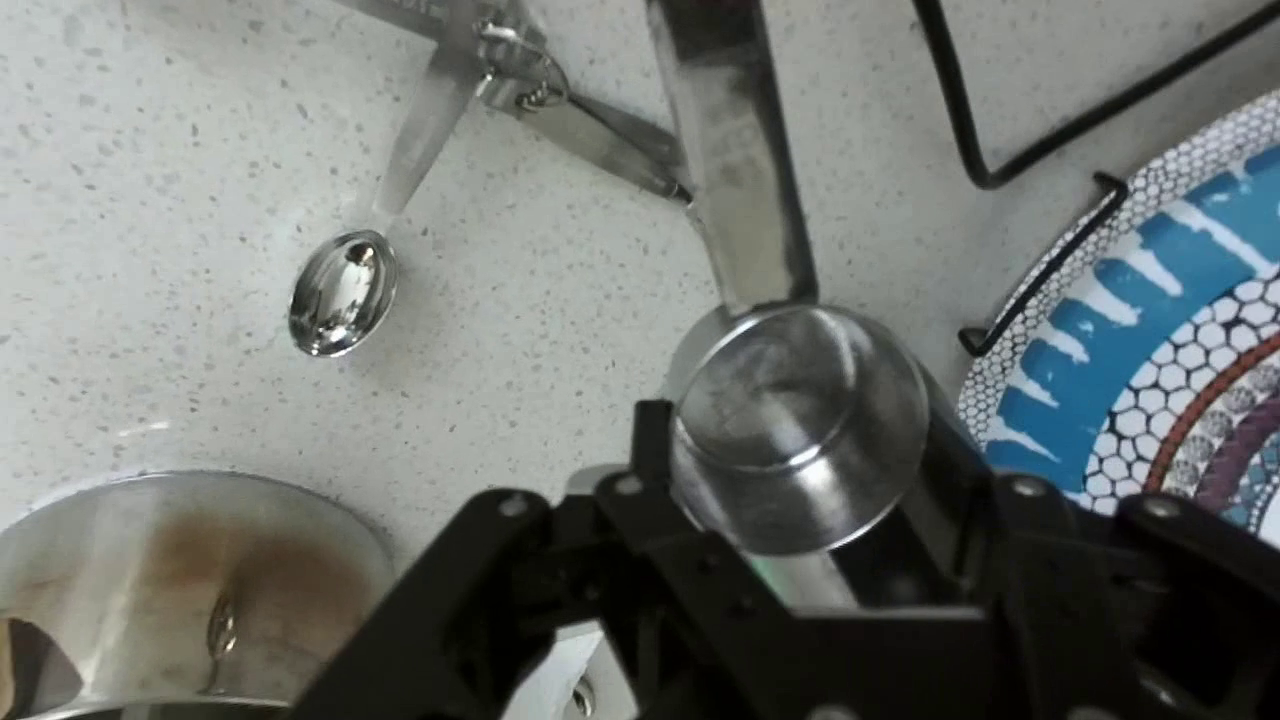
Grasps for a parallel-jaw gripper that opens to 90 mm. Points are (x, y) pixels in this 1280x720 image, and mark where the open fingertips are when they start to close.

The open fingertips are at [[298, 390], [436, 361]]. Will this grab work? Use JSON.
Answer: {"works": false, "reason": "misses"}

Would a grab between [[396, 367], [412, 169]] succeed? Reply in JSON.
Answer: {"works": false, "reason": "slips"}

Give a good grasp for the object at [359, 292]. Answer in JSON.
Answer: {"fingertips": [[259, 260], [420, 298]]}

